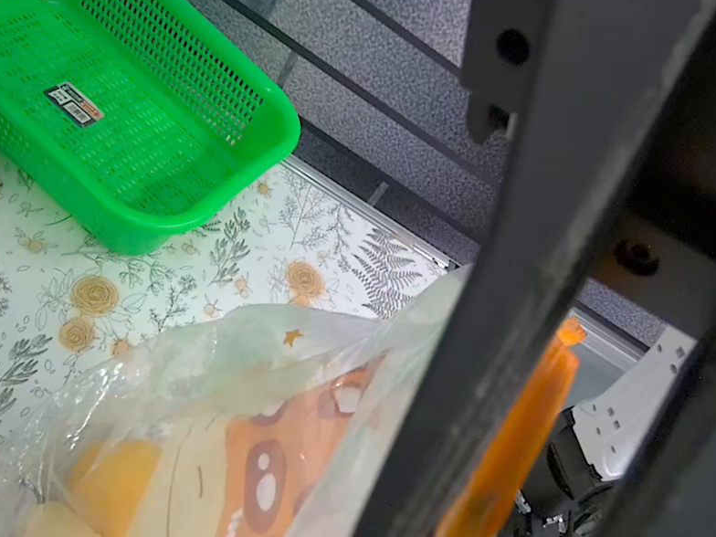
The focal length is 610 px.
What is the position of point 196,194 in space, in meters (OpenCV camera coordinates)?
(-0.174, -0.075, 0.661)

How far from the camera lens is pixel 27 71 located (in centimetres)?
63.4

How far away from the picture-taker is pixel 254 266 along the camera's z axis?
0.66 meters

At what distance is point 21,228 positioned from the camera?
54.5 centimetres

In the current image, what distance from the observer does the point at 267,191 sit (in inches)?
28.59

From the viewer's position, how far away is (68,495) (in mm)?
423

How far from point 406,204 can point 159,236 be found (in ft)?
1.32

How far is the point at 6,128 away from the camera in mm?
514

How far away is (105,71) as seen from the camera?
687 mm

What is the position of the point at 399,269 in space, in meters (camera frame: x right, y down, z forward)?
(0.052, 0.001, 0.771)

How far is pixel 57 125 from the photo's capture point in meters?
0.62

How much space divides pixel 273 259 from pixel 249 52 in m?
0.27

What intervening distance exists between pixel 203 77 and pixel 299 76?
134 millimetres

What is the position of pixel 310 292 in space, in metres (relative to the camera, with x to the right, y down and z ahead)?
(-0.052, 0.025, 0.678)

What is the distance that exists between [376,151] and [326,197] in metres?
0.10

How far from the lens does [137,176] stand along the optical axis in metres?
0.64
